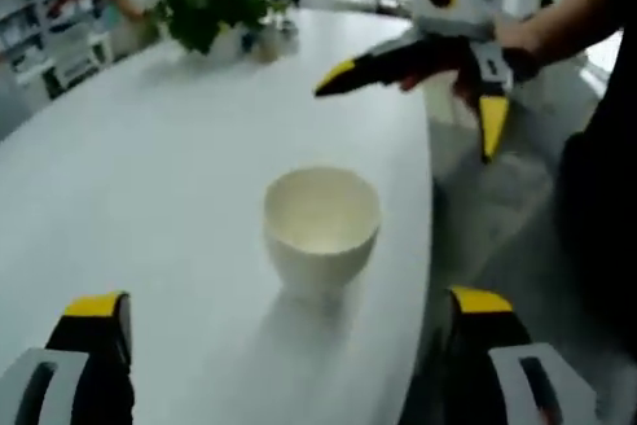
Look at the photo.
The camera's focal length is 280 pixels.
If x-coordinates increased from the right edge toward the left edge, would the potted green plant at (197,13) have a lower x-coordinate than the cup?
No.

With x set to the cup's center column, would img[:, x:] contain the potted green plant's center?
No.

If pixels are streamed from the bottom row upward, does the cup arrive before the potted green plant?
Yes.

